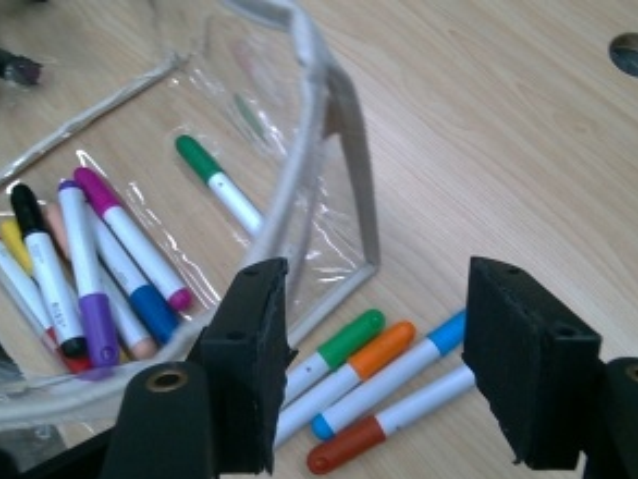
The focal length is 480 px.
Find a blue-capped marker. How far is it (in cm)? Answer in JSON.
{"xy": [438, 342], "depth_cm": 29.1}
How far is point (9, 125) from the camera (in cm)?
36.8
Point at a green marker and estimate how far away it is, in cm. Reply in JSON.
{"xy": [364, 327], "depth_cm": 29.4}
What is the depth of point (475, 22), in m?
0.408
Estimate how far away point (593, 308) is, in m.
0.314
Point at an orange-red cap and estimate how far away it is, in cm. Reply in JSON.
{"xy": [390, 342], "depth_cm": 29.1}
